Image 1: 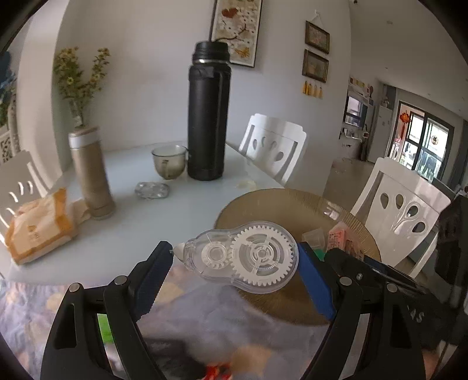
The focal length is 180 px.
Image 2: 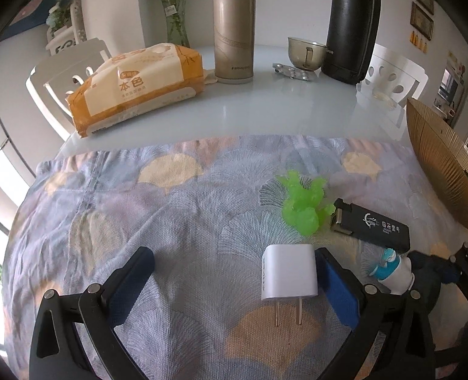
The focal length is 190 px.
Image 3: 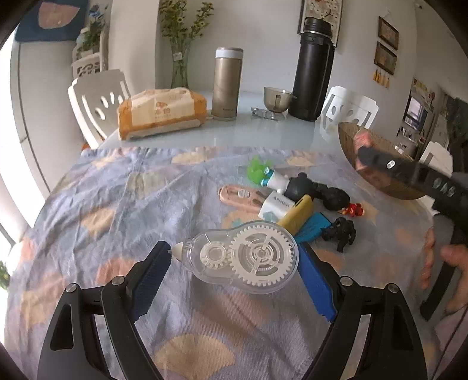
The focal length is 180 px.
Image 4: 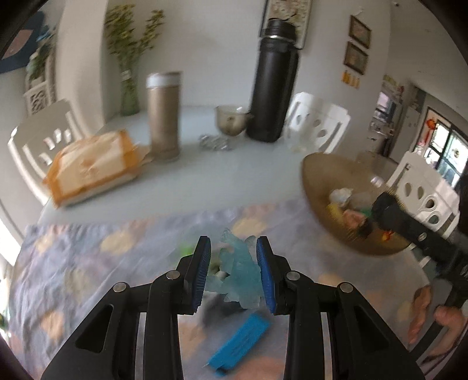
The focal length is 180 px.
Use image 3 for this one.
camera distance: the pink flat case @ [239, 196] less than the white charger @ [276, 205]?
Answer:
no
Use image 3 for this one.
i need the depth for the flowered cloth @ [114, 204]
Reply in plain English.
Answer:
The estimated depth of the flowered cloth @ [114, 204] from the camera is 0.188 metres.
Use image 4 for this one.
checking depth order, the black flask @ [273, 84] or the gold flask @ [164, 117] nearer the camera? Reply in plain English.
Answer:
Checking the black flask @ [273, 84] against the gold flask @ [164, 117], the one with less depth is the gold flask.
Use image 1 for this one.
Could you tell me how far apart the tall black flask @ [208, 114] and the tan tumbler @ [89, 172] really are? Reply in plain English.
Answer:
The tall black flask @ [208, 114] and the tan tumbler @ [89, 172] are 0.305 metres apart.
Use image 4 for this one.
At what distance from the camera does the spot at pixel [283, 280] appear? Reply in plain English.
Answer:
Measured from the camera, the spot at pixel [283, 280] is 0.078 metres away.
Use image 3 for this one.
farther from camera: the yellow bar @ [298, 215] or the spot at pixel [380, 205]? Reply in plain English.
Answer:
Comparing the spot at pixel [380, 205] and the yellow bar @ [298, 215], the more distant object is the spot at pixel [380, 205].
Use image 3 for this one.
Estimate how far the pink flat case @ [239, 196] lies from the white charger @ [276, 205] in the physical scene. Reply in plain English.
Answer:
The pink flat case @ [239, 196] lies at a distance from the white charger @ [276, 205] of about 0.049 metres.
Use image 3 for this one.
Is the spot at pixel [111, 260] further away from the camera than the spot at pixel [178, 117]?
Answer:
no
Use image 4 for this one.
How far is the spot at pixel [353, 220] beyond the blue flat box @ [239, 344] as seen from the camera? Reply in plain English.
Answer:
Measured from the camera, the spot at pixel [353, 220] sits behind the blue flat box @ [239, 344] by 0.145 metres.
